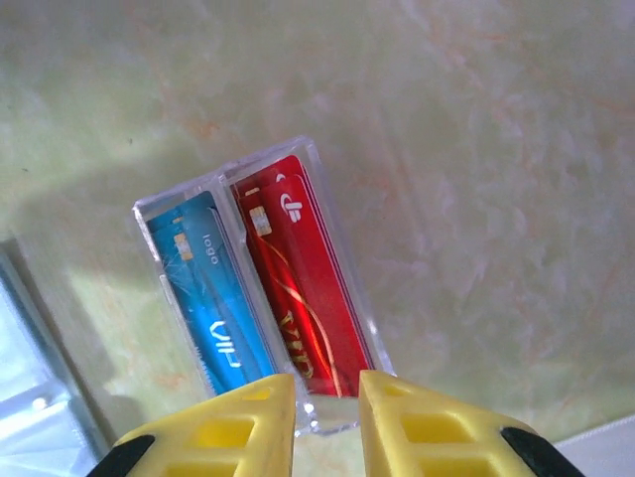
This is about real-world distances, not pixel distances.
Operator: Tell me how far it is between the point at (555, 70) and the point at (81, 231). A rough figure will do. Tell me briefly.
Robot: Close to 256 millimetres.
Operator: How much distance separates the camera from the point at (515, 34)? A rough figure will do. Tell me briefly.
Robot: Estimated at 204 millimetres.
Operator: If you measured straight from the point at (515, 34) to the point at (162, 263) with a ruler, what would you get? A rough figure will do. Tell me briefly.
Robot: About 213 millimetres, straight-line.
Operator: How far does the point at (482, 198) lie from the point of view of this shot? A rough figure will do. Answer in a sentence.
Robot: That's 205 millimetres.
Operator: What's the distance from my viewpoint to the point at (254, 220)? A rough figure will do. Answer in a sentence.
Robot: It's about 137 millimetres away.
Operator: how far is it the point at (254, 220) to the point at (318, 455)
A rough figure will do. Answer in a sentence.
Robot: They're about 136 millimetres apart.
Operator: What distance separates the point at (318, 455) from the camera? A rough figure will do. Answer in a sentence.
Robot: It's 198 millimetres away.
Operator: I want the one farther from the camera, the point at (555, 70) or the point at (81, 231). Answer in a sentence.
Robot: The point at (555, 70) is the farther one.
